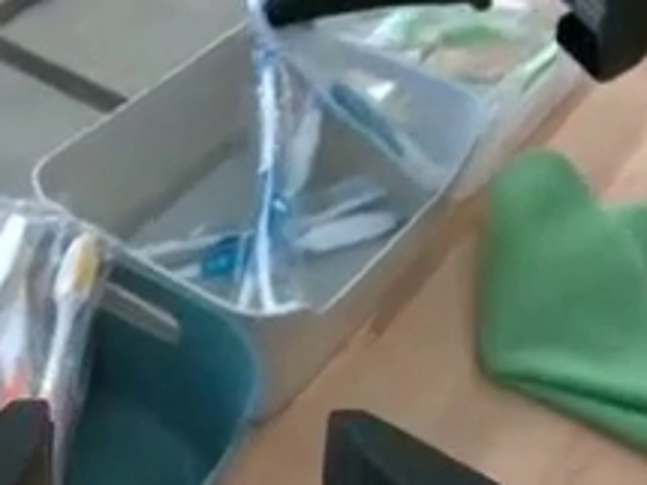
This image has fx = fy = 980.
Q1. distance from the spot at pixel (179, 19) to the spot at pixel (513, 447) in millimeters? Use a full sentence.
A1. The vector from the spot at pixel (179, 19) to the spot at pixel (513, 447) has a length of 2093 millimeters.

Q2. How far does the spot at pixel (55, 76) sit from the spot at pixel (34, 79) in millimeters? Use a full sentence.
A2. A straight line from the spot at pixel (34, 79) to the spot at pixel (55, 76) would be 48 millimeters long.

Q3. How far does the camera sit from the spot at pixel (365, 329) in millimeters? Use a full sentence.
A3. From where the picture was taken, the spot at pixel (365, 329) is about 484 millimeters away.

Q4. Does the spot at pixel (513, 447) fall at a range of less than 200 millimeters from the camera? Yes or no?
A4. No

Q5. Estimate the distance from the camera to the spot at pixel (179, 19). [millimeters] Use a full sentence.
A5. The depth at the spot at pixel (179, 19) is 2393 millimeters.

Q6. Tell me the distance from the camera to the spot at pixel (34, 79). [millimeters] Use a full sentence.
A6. The spot at pixel (34, 79) is at a depth of 2136 millimeters.

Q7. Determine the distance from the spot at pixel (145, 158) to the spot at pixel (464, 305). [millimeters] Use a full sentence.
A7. The actual distance between the spot at pixel (145, 158) and the spot at pixel (464, 305) is close to 174 millimeters.

